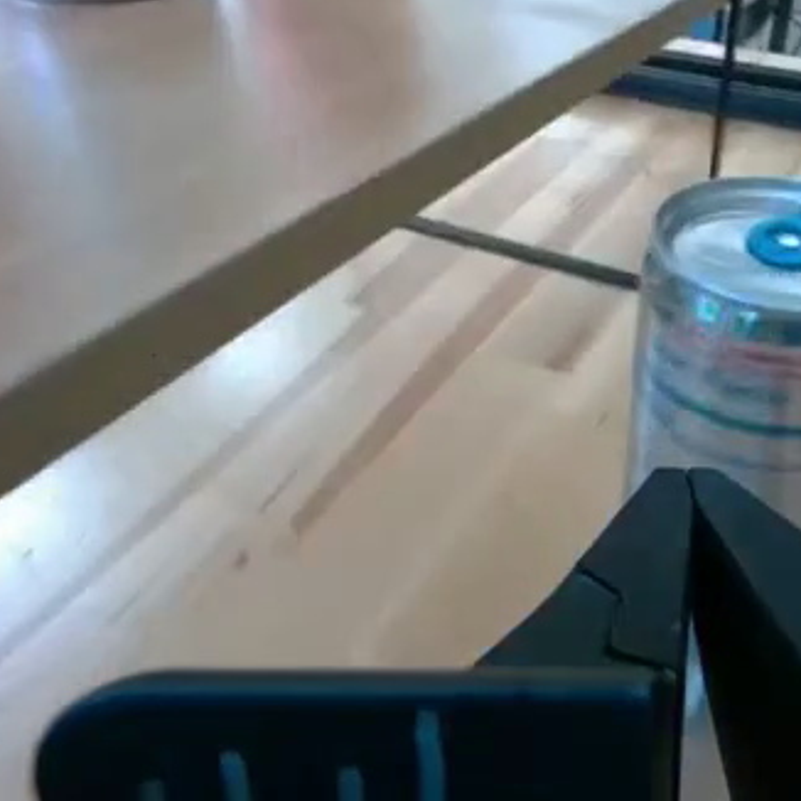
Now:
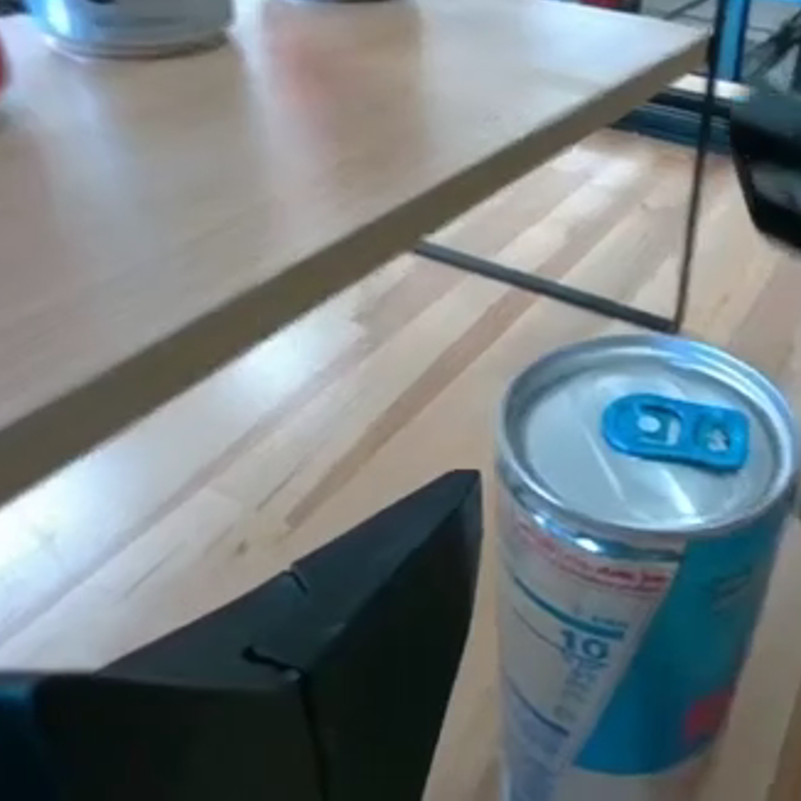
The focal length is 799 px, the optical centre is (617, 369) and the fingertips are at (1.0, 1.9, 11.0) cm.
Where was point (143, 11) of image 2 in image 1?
out of view
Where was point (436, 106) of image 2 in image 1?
[437, 48]
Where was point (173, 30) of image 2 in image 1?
out of view
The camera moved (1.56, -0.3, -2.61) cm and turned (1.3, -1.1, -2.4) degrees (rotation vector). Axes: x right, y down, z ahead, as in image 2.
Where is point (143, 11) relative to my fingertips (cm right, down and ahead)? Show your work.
Match in image 1: out of view, so can't triangulate
Estimated depth ≈ 23.1 cm
Right of the camera ≈ -13.9 cm
Down from the camera ≈ -10.5 cm
From the fingertips = (right, down, depth) - fingertips = (-13.9, -10.5, 23.1) - (1.0, 1.9, 11.0) = (-14.9, -12.4, 12.1) cm
Would closing now pinch that exact spot? no
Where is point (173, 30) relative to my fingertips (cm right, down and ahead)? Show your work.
Match in image 1: out of view, so can't triangulate
Estimated depth ≈ 23.8 cm
Right of the camera ≈ -13.4 cm
Down from the camera ≈ -10.2 cm
From the fingertips = (right, down, depth) - fingertips = (-13.4, -10.2, 23.8) - (1.0, 1.9, 11.0) = (-14.4, -12.1, 12.8) cm
Would closing now pinch that exact spot? no
